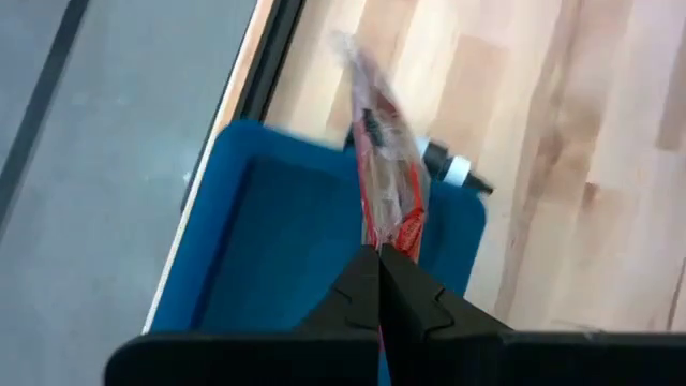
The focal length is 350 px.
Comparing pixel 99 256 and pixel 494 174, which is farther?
pixel 99 256

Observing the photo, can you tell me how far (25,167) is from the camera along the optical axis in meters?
1.22

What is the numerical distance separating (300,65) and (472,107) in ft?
0.51

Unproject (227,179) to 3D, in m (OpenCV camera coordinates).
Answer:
(-0.090, -0.013, 0.263)

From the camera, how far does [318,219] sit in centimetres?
29.4

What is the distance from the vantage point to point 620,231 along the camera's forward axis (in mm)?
280

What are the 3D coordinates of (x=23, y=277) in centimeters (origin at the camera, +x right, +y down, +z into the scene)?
(-110.6, 27.7, 117.8)

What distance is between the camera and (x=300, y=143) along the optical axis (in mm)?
242

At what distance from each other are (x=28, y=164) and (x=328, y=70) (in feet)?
4.71

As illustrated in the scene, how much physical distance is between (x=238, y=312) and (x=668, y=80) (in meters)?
0.41

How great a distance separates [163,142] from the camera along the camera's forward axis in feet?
3.92

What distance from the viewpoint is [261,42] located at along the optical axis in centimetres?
30.6

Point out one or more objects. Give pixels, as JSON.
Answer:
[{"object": "crinkly red-and-clear food packet", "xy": [383, 171]}]

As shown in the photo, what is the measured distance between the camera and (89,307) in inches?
45.38

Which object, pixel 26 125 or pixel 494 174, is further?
pixel 26 125

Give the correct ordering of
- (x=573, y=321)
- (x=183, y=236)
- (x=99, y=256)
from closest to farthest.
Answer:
(x=183, y=236) → (x=573, y=321) → (x=99, y=256)

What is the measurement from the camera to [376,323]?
6.1 centimetres

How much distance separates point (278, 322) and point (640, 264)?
298 mm
